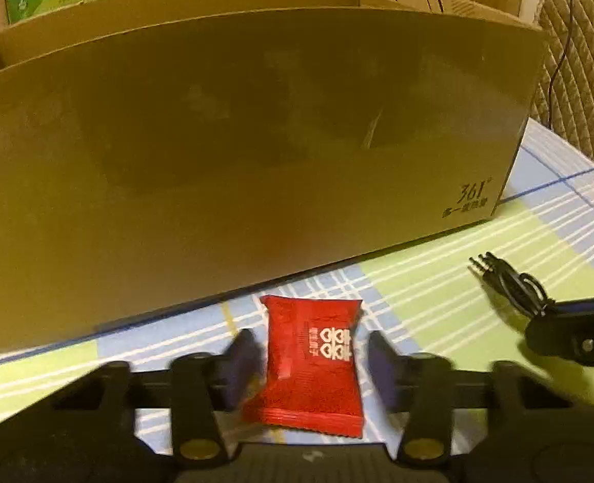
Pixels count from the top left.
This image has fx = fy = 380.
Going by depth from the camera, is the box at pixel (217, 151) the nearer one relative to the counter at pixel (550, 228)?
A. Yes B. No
A
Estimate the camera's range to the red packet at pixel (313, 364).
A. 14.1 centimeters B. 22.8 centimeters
A
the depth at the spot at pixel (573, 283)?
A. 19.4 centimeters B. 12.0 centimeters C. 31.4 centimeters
A
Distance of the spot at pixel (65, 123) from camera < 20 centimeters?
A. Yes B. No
A
